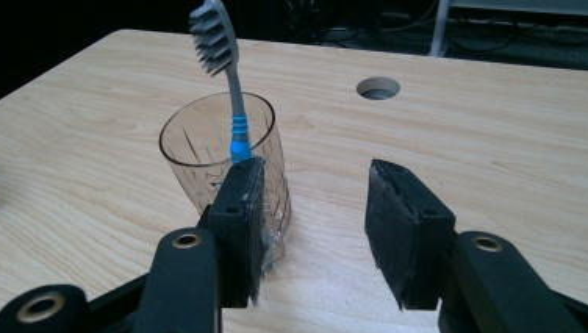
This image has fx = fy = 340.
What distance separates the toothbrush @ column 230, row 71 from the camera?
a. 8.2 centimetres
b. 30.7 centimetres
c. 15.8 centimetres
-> c. 15.8 centimetres
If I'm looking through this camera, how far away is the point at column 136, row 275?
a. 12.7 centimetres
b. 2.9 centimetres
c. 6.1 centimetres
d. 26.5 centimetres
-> d. 26.5 centimetres
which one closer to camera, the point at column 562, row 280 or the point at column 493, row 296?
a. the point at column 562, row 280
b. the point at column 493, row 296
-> b. the point at column 493, row 296
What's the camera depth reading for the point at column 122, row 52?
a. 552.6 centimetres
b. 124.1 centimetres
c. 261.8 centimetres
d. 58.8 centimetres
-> d. 58.8 centimetres
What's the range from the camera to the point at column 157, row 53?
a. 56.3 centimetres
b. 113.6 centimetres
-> a. 56.3 centimetres
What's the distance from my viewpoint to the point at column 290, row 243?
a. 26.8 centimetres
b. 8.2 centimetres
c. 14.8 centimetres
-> a. 26.8 centimetres
